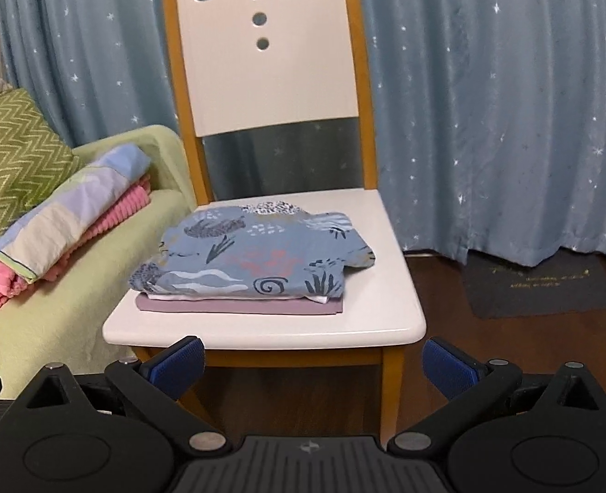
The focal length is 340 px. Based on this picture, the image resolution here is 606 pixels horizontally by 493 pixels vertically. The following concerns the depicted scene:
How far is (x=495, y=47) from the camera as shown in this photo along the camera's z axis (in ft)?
2.36

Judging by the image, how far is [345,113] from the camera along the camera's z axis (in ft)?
2.09

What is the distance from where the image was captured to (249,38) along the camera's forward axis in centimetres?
58.6

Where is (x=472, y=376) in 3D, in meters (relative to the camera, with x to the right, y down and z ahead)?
(0.048, 0.037, 0.086)

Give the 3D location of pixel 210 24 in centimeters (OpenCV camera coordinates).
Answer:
(-18.7, -44.7, 57.6)

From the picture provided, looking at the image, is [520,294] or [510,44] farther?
[520,294]

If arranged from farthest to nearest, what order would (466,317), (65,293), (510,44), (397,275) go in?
(466,317) → (510,44) → (65,293) → (397,275)

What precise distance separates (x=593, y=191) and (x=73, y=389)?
4.419 ft

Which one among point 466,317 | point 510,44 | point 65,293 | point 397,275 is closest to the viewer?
point 397,275

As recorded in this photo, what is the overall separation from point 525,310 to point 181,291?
972 mm

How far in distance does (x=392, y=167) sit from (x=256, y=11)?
612 mm

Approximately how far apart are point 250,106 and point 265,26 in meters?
0.17

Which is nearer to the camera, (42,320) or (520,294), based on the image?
(42,320)

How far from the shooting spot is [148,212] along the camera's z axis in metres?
0.81

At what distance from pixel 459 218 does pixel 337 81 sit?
603mm

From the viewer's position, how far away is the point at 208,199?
29.17 inches

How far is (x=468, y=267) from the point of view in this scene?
1092 mm

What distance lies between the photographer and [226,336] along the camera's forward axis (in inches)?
14.96

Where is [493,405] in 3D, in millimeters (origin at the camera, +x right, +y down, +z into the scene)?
(44, 36, 65)

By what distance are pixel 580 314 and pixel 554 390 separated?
1.13 m

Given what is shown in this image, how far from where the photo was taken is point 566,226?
966mm

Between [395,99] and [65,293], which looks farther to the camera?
[395,99]

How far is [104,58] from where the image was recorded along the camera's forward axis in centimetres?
89.1
